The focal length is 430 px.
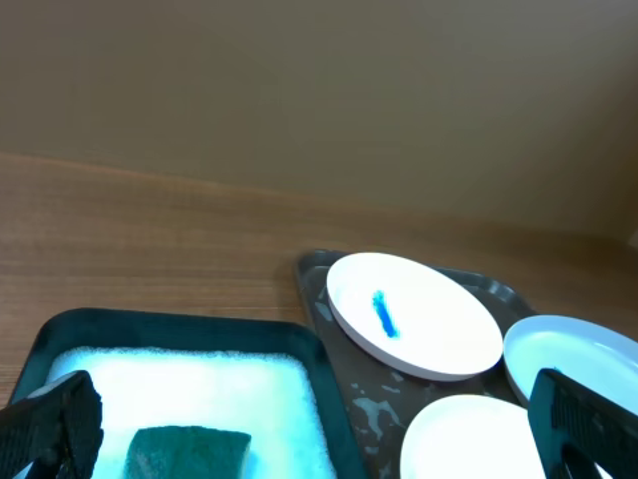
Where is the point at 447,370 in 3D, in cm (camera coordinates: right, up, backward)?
(11.4, -11.7, -38.4)

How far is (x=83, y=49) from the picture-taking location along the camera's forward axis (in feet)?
1.569

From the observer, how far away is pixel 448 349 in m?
0.420

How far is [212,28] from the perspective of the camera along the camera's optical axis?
0.502 meters

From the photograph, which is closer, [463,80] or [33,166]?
[33,166]

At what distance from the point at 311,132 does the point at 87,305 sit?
381mm

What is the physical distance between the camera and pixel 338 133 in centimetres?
62.5

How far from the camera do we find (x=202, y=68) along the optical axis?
1.719 feet

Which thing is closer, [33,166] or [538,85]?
[33,166]

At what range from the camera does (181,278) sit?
403 millimetres

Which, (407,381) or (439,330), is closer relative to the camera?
(407,381)

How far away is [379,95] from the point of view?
610 millimetres

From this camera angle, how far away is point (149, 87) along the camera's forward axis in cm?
51.9

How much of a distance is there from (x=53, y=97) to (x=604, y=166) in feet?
2.962

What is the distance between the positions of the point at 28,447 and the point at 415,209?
710mm

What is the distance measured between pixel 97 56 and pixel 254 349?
386 millimetres

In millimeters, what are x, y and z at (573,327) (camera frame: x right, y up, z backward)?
(289, -101, -489)

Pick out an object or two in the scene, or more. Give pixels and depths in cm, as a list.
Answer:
- sponge [189,450]: 22.8 cm
- tub [177,366]: 30.5 cm
